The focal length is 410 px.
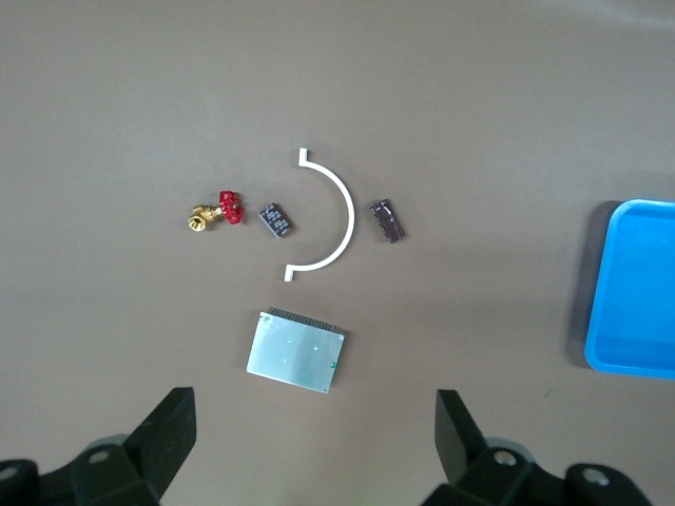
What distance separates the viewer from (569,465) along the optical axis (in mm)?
675

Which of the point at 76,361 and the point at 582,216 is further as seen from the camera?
the point at 76,361

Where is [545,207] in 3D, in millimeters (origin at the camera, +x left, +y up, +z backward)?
(-310, 76, -615)

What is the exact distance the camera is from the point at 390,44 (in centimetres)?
58.5

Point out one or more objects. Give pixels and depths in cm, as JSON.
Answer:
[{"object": "brown capacitor", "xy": [387, 221], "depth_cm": 60.1}, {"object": "black capacitor", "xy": [276, 220], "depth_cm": 60.0}]

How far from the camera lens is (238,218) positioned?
0.597m

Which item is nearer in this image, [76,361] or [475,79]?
[475,79]

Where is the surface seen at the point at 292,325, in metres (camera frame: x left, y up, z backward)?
(0.072, -0.101, -0.611)

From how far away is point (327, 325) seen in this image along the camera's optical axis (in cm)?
64.4

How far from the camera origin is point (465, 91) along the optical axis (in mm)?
593

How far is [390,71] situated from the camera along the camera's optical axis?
591mm

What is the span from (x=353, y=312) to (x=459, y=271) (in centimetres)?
17.6

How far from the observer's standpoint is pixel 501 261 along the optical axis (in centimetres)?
62.9

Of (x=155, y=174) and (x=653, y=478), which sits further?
(x=653, y=478)

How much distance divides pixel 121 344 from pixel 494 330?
1.966ft

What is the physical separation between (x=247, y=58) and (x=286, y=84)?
0.068m

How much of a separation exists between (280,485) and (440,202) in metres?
0.540

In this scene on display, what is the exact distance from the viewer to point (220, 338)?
2.151 ft
